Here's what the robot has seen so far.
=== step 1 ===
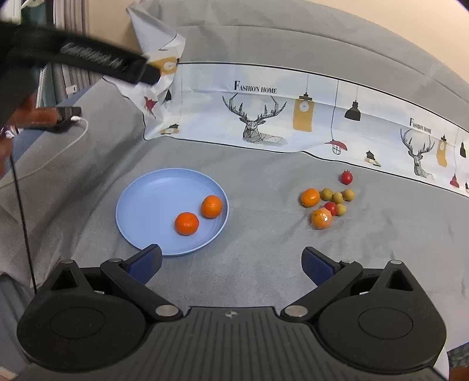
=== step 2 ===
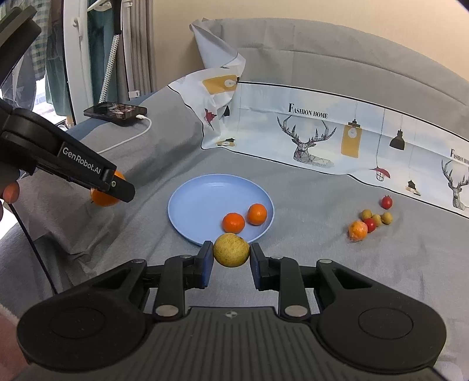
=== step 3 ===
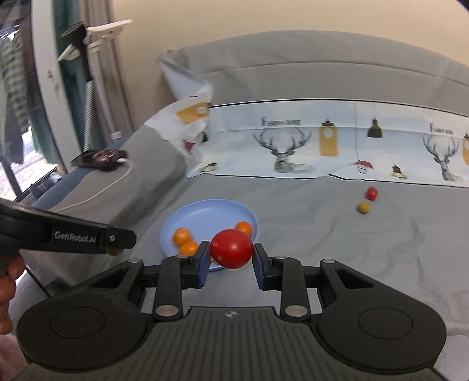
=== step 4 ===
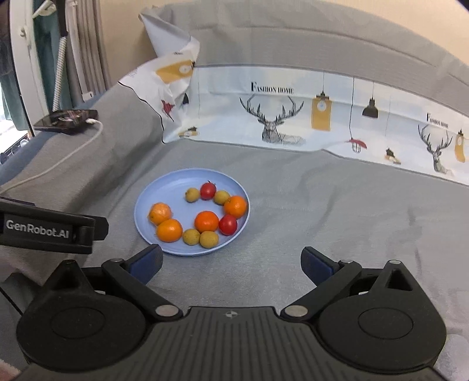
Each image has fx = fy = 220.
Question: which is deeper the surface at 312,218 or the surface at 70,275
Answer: surface at 312,218

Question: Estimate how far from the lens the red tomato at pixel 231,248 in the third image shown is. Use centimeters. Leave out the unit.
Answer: 13.1

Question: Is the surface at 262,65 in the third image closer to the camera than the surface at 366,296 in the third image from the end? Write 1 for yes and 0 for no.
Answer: 0

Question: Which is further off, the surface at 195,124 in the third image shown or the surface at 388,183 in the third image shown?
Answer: surface at 195,124 in the third image shown

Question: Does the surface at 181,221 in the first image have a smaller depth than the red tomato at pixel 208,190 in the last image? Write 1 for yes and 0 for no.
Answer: 1

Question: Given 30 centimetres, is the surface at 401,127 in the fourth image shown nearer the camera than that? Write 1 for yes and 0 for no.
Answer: 0

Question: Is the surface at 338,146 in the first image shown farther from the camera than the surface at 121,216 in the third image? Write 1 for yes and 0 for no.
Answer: 1

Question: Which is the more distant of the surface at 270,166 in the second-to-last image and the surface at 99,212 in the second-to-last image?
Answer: surface at 270,166 in the second-to-last image

